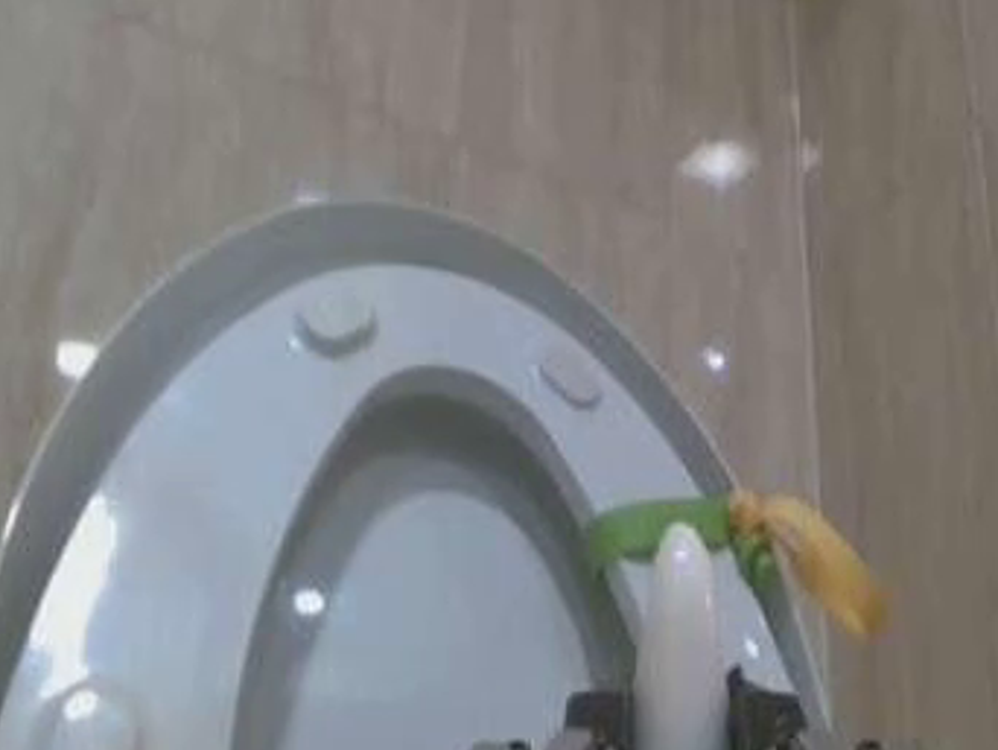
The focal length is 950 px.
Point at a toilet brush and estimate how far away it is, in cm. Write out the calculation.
Pixel: (681, 675)
Opposite edges: (634, 676), (725, 679)
Size in the image = sqrt((725 - 634)^2 + (679 - 676)^2) = 91 px
Actual size ≈ 1.8 cm
Distance from the camera = focal length * actual size / size in the image = 950 * 1.8 / 91 = 18.8 cm
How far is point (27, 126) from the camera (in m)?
0.734
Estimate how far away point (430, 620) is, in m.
0.494
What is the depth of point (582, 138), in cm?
99.3
